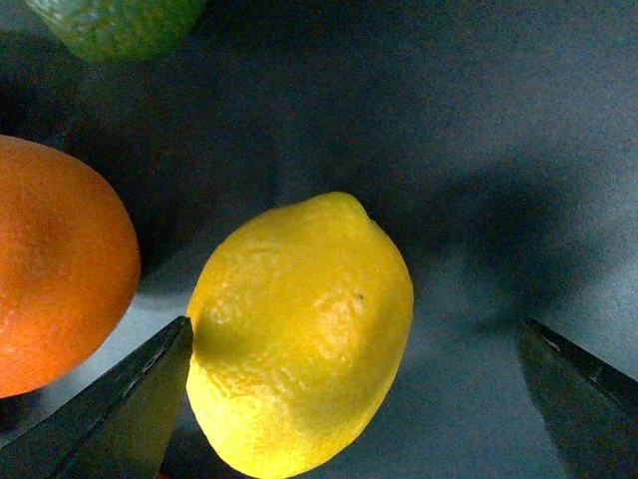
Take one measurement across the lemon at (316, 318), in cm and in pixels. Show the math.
Actual size ≈ 7.1 cm
Endpoints: (194, 412), (400, 255)
Size in the image = √((400 - 194)² + (412 - 255)²) = 259 px
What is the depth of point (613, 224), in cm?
12.2
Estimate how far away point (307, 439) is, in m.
0.097
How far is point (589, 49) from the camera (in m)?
0.114
